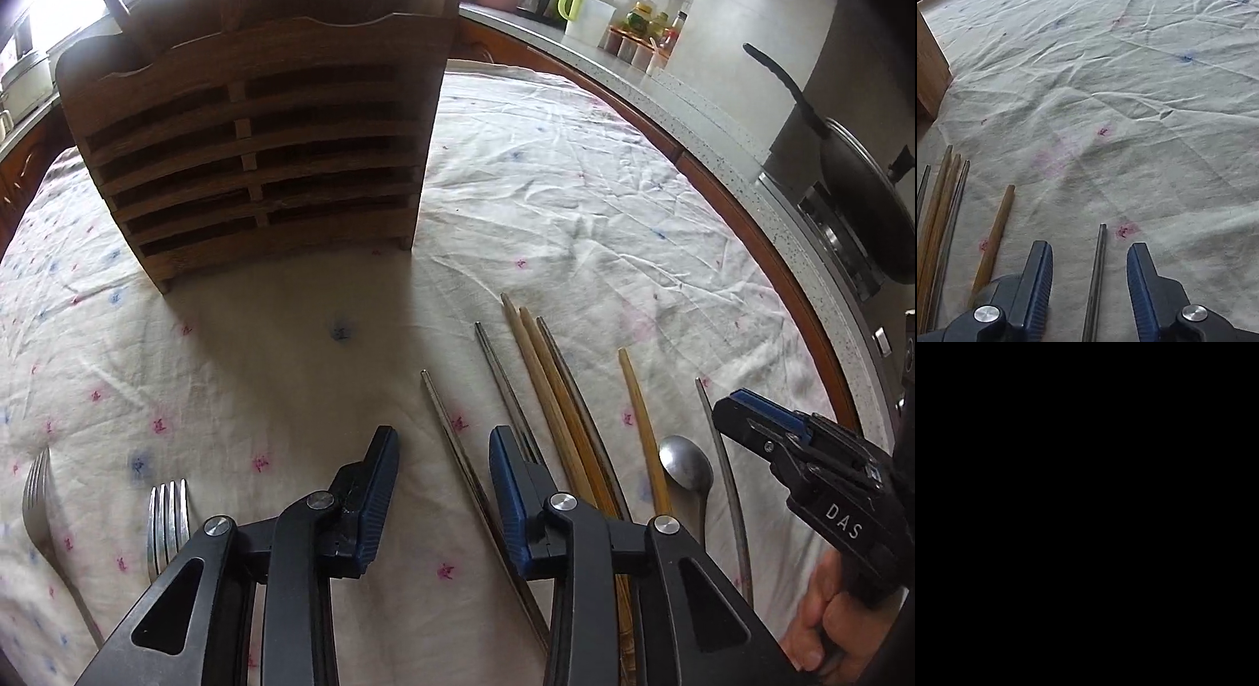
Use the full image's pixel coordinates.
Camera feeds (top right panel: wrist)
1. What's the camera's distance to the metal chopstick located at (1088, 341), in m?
0.127 meters.
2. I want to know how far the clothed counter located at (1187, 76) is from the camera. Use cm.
20.2 centimeters.
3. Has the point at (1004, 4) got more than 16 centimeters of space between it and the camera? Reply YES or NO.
YES.
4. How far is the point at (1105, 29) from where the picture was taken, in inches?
10.3 inches.
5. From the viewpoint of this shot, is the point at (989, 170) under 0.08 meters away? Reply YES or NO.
NO.
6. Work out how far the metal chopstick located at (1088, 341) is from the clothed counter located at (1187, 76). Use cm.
16.5 centimeters.
